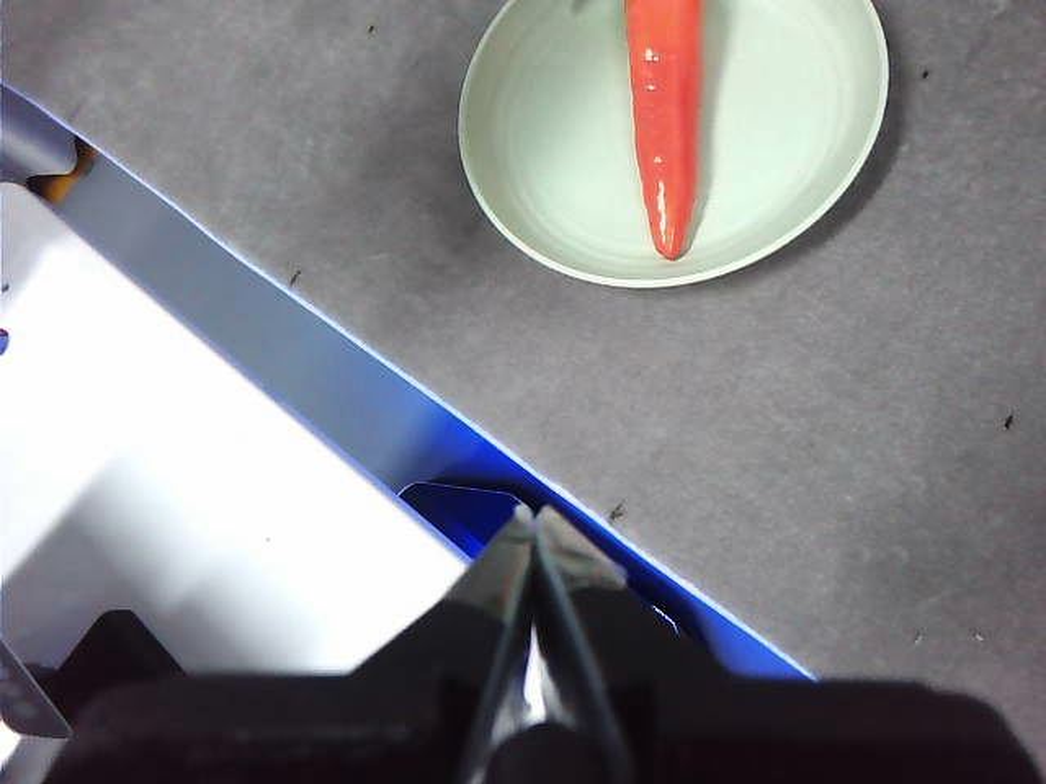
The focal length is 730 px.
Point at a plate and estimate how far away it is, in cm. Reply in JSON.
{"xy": [556, 147], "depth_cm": 38.2}
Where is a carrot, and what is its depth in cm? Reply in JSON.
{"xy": [666, 115], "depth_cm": 33.8}
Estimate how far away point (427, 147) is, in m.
0.406
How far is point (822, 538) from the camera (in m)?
0.305
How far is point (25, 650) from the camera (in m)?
0.392
